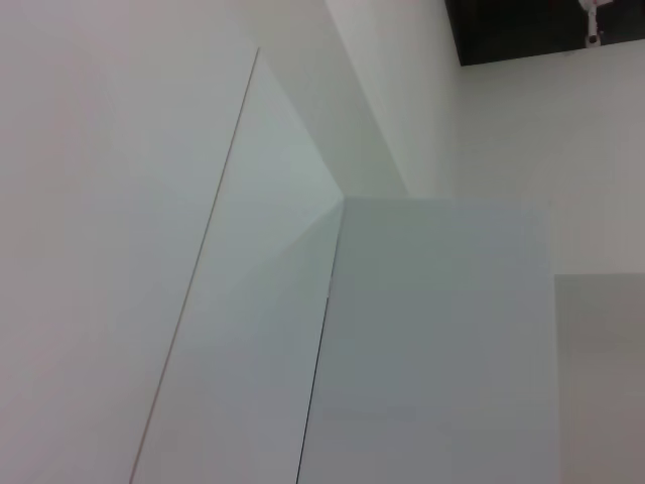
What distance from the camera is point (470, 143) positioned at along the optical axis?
8.368ft

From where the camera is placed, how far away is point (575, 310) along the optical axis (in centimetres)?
208.7

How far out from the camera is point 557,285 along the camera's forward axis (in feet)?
7.037

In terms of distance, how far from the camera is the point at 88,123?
586mm

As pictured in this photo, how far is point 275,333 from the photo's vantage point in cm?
94.5

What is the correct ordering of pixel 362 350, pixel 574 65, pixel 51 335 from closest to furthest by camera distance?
pixel 51 335, pixel 362 350, pixel 574 65

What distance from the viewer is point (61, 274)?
0.549 metres

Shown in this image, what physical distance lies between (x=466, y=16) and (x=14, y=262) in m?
2.528

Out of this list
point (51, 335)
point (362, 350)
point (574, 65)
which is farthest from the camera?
point (574, 65)

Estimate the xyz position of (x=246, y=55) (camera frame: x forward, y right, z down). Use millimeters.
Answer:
(893, -101, -274)

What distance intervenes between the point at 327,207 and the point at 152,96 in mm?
540

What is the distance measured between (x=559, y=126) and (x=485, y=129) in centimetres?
28.5

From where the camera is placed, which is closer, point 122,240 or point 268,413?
point 122,240

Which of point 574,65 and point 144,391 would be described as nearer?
point 144,391

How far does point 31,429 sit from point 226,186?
406 millimetres

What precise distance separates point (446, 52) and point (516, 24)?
0.373 meters

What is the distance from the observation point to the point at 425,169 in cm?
200.6

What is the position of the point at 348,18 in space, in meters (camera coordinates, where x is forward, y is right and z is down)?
(1.370, 0.071, -0.503)

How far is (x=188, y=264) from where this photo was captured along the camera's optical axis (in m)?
0.735

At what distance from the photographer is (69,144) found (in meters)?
0.563

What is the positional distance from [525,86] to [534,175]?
1.552ft

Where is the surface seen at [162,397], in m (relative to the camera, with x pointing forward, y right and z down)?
(0.675, -0.168, 0.167)
